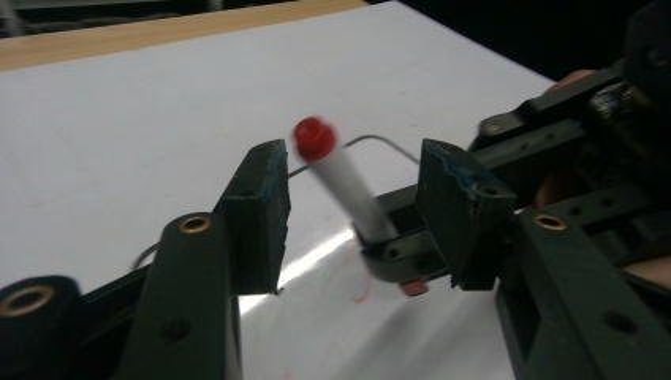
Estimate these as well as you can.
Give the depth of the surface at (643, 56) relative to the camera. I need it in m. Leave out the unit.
0.105
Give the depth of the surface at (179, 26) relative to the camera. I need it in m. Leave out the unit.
0.385
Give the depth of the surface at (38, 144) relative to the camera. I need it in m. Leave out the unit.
0.221
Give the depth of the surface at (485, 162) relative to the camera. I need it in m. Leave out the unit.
0.129
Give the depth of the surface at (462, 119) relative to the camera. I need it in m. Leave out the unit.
0.333
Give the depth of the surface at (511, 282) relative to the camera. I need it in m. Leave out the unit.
0.078
